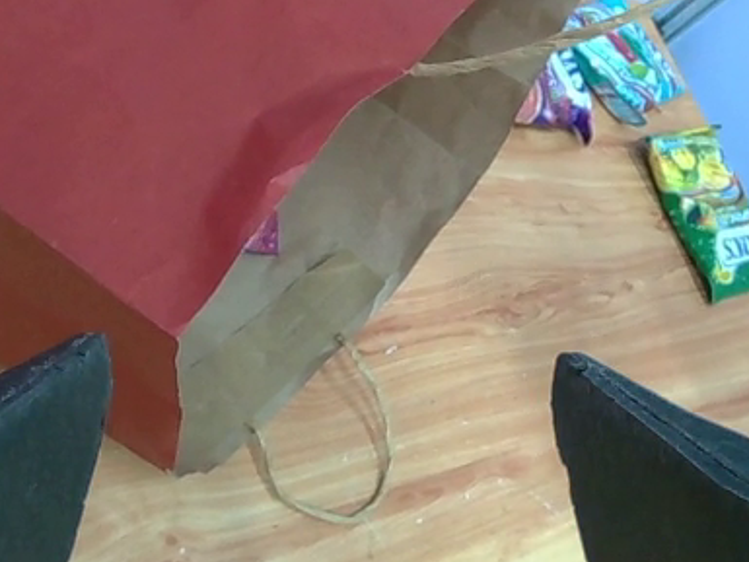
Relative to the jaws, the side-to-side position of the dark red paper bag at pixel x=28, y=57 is 9.9 centimeters left.
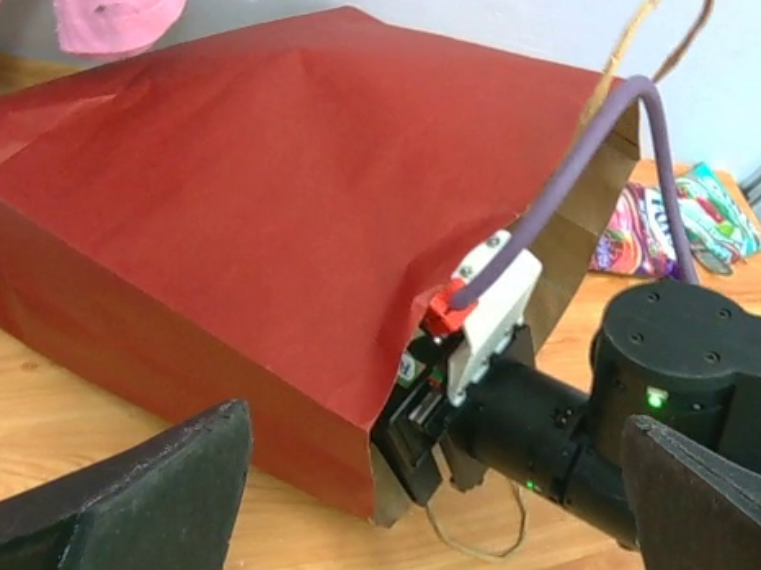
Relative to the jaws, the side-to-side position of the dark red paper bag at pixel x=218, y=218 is 9.5 centimeters left.
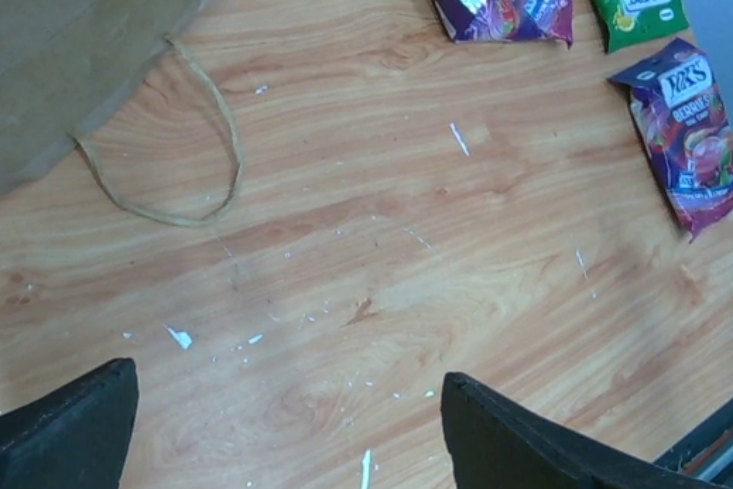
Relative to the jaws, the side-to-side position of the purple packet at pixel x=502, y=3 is 15.2 centimeters right.
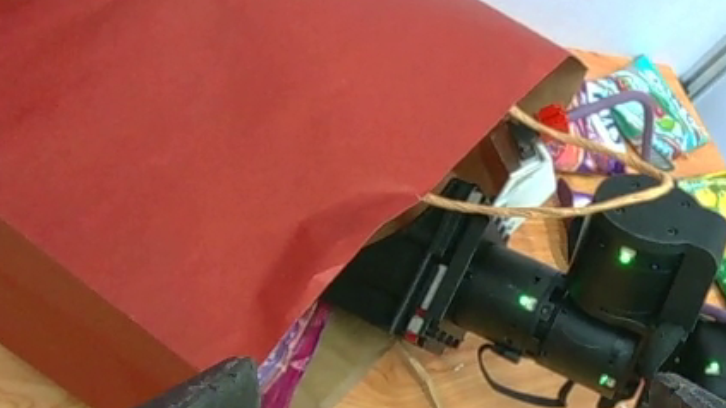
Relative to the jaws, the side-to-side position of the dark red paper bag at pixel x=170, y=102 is 11.7 centimeters left.
